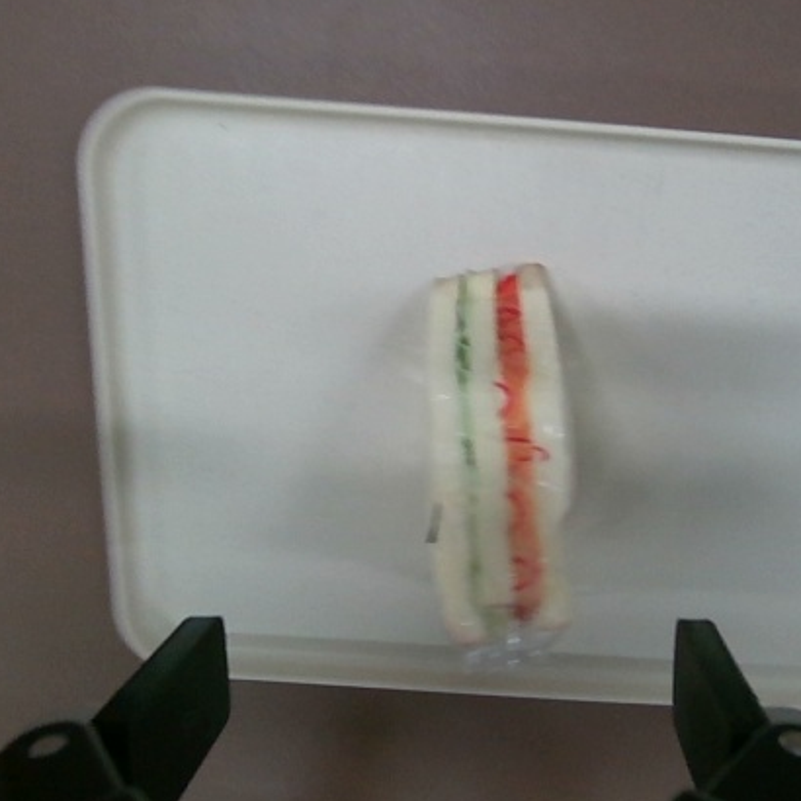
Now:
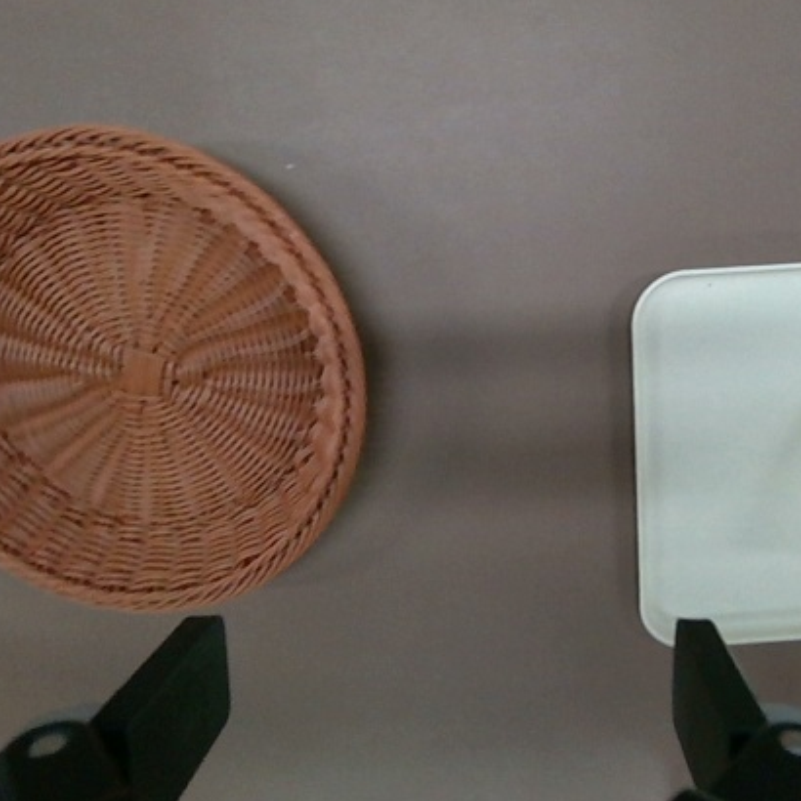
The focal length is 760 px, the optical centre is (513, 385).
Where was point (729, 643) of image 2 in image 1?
[256, 676]
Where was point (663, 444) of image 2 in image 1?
[155, 369]
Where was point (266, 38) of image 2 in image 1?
out of view
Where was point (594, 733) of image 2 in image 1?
hidden
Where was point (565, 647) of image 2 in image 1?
[27, 649]
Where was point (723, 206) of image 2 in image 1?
out of view
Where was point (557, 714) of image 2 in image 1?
hidden
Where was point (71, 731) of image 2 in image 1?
on the gripper
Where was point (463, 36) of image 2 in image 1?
out of view
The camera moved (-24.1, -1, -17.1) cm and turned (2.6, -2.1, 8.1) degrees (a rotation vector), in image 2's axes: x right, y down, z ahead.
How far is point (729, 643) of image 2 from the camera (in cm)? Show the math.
Same point in image 1: (256, 676)
Lens distortion: small
Without the rotation = (256, 676) rotated by (-2.6, 2.1, -8.1) degrees = (328, 745)
Parallax in x = 328 - 729 = -401 px
Pixels from centre = 328 - 513 = -185 px
Depth = (focal length × move right - pixels from centre × move ahead) / parallax = (760 × (-24.1) - (-185) × (-17.1)) / (-401) = (-18316 - 3163.5) / (-401) = -21479.5 / (-401) = 53.6 cm
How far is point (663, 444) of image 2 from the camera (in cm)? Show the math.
Same point in image 1: (155, 369)
Lens distortion: small
Without the rotation = (155, 369) rotated by (-2.6, 2.1, -8.1) degrees = (192, 451)
Parallax in x = 192 - 663 = -471 px
Pixels from centre = 192 - 513 = -321 px
Depth = (focal length × move right - pixels from centre × move ahead) / parallax = (760 × (-24.1) - (-321) × (-17.1)) / (-471) = (-18316 - 5489.1) / (-471) = -23805.1 / (-471) = 50.5 cm
